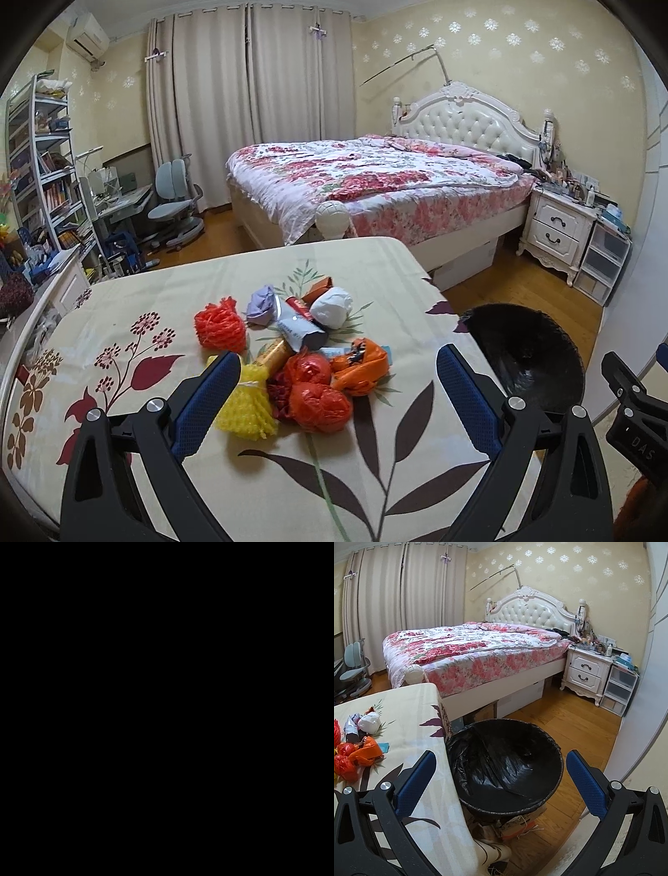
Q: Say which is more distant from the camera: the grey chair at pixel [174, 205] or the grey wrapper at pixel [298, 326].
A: The grey chair
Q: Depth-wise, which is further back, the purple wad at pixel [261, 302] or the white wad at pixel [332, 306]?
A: The purple wad
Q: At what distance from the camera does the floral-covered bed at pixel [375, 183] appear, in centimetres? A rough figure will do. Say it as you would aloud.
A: Eighty-one centimetres
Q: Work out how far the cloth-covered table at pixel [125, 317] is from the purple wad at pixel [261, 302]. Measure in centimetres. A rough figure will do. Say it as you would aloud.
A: Twenty-six centimetres
